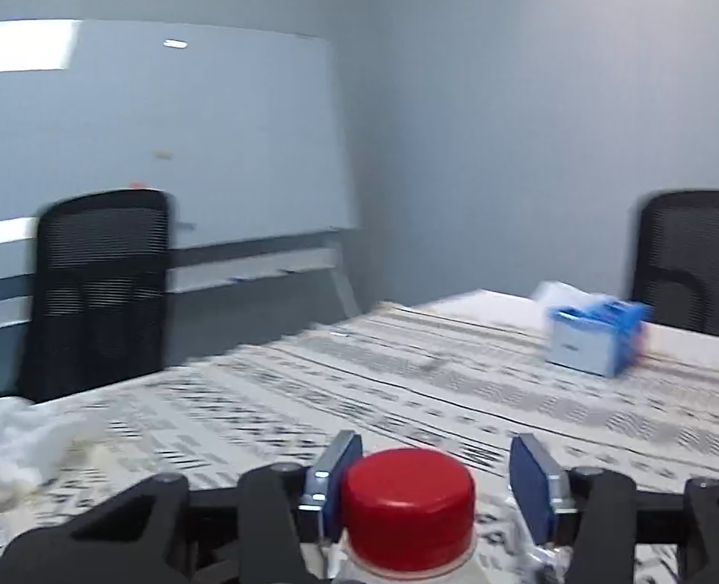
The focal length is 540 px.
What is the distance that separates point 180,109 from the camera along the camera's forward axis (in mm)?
1936

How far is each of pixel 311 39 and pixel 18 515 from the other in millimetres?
2346

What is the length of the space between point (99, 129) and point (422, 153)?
1325 millimetres

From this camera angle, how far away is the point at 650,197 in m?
0.959

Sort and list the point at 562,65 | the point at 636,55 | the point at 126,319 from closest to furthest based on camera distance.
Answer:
the point at 126,319
the point at 636,55
the point at 562,65

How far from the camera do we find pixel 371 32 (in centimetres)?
242.3

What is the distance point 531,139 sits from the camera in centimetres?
186.1

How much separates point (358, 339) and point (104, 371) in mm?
585

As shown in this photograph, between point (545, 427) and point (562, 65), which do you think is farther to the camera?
point (562, 65)

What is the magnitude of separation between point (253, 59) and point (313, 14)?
1.477ft

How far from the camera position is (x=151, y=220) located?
99.0cm

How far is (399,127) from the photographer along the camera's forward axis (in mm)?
2344

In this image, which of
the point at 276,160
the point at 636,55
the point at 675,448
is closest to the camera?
the point at 675,448

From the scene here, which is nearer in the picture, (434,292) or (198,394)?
(198,394)

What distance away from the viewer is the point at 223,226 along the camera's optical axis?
205.5cm

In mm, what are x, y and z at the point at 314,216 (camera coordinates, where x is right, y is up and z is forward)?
(-198, 322, 2305)

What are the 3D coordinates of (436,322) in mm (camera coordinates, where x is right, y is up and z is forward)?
(133, -53, 925)

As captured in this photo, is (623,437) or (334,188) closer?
(623,437)

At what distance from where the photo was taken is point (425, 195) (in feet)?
7.450

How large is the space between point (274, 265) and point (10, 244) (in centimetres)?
105.8

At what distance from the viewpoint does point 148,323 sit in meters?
0.990

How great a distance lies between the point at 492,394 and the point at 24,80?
6.139 feet

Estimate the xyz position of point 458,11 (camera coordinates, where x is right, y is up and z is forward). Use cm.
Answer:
(37.9, 118.9, 203.9)
